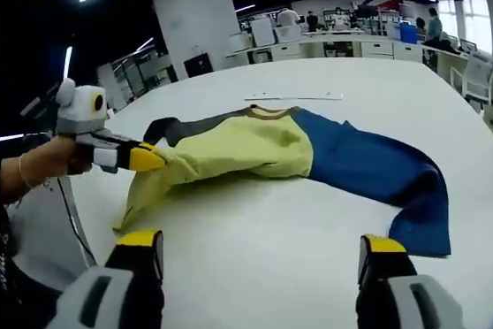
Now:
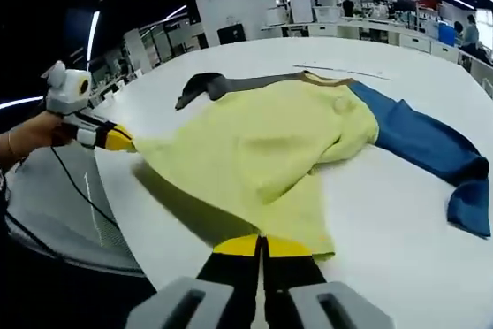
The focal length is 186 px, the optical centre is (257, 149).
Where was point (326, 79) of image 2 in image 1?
[272, 111]
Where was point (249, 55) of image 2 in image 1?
[208, 90]
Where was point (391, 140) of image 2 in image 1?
[327, 169]
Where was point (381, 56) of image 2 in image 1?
[334, 73]
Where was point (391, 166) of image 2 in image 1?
[324, 198]
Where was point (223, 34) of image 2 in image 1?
[190, 66]
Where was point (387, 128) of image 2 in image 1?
[325, 157]
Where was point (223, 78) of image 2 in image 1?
[178, 122]
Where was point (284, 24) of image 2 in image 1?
[248, 48]
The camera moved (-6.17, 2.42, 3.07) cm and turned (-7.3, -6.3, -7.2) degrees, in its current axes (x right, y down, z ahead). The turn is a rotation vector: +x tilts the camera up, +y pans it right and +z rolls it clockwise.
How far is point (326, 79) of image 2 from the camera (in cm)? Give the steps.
In image 1: (272, 111)
Lens distortion: too large to triangulate
Depth: about 39.4 cm
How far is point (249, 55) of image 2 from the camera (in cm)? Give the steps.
In image 1: (208, 90)
Lens distortion: too large to triangulate
Depth: about 77.1 cm
